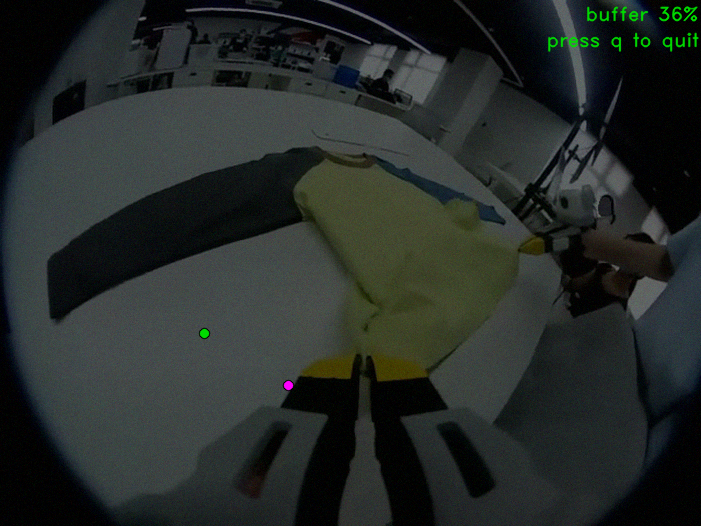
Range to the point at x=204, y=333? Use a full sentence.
By my estimate, the point at x=204, y=333 is 133 mm from the camera.

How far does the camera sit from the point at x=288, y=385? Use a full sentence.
The estimated depth of the point at x=288, y=385 from the camera is 135 mm.

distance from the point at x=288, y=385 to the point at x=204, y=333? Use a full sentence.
The point at x=288, y=385 and the point at x=204, y=333 sit about 72 mm from each other.

